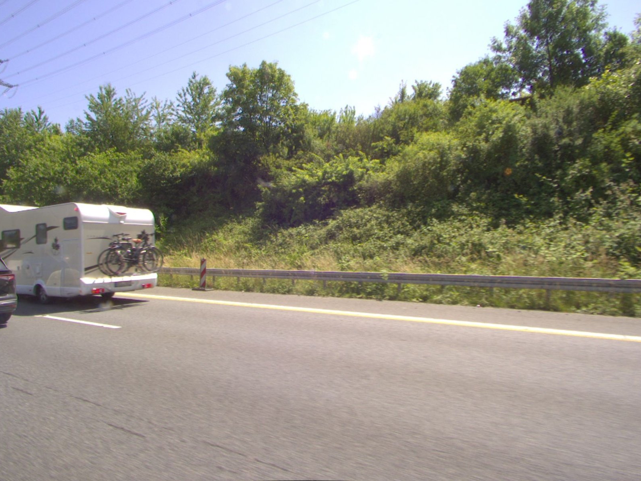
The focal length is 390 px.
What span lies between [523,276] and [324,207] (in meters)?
10.8

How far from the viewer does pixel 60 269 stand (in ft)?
34.7

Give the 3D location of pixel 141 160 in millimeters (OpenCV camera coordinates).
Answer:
(-13912, -5930, 30088)

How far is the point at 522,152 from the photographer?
646 inches

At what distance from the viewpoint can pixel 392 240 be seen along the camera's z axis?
15.7m

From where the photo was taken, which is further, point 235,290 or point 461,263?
point 235,290

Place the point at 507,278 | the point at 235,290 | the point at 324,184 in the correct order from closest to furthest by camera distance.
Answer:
the point at 507,278, the point at 235,290, the point at 324,184

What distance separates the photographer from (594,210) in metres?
13.8

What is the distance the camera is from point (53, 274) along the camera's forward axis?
10.7 metres

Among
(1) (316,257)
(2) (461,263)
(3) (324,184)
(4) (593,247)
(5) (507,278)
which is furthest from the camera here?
(3) (324,184)

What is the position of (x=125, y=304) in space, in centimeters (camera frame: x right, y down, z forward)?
(-553, 174, 1086)

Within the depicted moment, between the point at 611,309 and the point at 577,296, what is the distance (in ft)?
2.51

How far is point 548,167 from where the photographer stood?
16013mm

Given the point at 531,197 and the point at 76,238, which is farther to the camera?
the point at 531,197

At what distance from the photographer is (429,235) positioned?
617 inches

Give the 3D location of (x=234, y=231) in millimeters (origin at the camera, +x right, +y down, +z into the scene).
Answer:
(-4655, -458, 21103)

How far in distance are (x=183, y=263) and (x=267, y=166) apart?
7.75 m

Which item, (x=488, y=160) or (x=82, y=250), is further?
(x=488, y=160)

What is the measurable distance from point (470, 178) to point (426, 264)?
208 inches

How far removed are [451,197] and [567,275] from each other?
24.3ft

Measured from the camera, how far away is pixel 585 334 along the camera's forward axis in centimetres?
724

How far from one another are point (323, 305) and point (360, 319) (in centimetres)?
230

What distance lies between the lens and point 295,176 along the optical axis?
23706 mm
